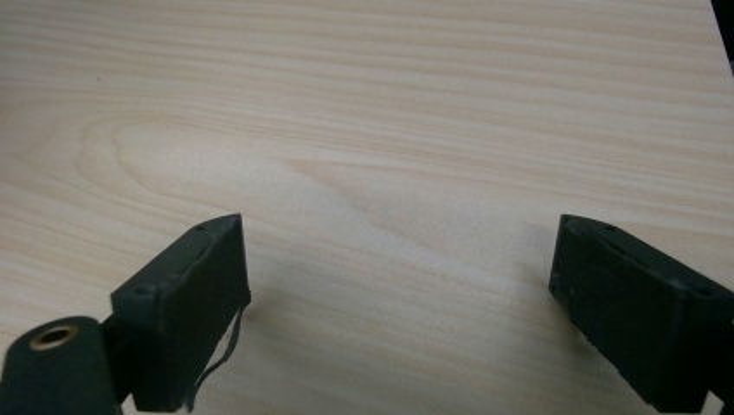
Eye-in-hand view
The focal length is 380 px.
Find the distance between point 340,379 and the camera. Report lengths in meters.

0.095

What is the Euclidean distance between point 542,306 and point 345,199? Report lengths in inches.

2.6

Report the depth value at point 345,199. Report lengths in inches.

4.7

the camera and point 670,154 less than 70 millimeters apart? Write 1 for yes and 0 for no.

0

